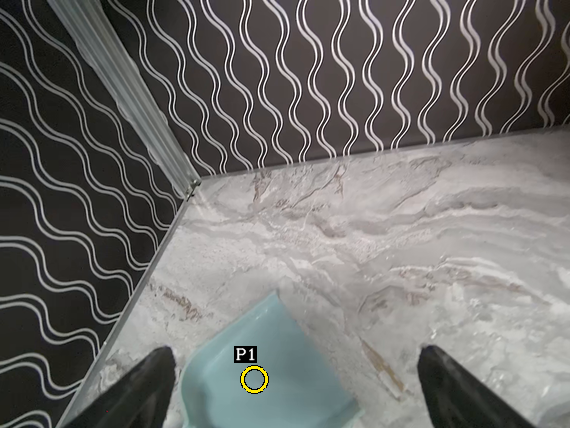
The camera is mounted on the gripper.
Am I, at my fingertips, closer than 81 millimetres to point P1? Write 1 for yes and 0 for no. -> 0
